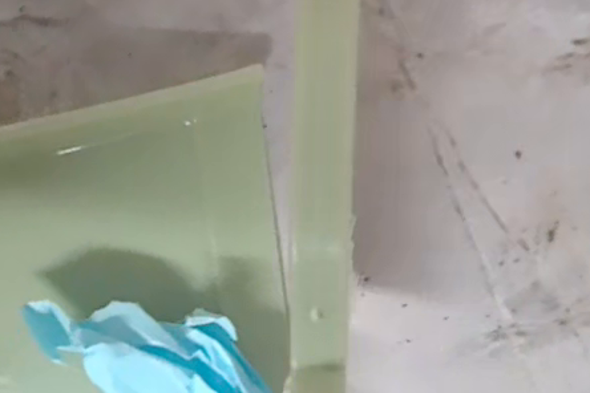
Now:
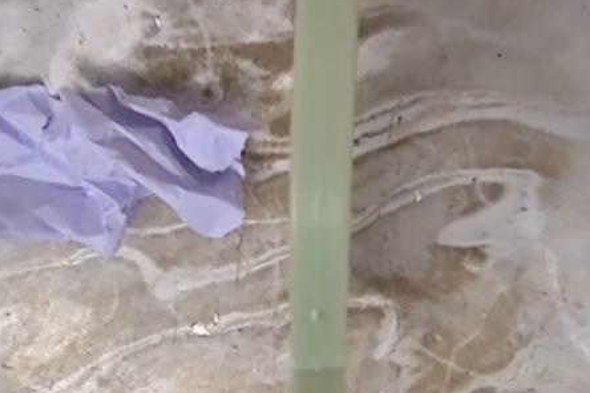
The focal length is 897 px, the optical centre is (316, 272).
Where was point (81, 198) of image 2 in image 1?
out of view
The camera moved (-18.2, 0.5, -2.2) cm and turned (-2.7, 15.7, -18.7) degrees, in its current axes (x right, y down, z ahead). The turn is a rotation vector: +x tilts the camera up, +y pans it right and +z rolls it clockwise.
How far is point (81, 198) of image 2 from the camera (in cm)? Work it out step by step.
Match in image 1: out of view, so can't triangulate
Depth ≈ 21.0 cm
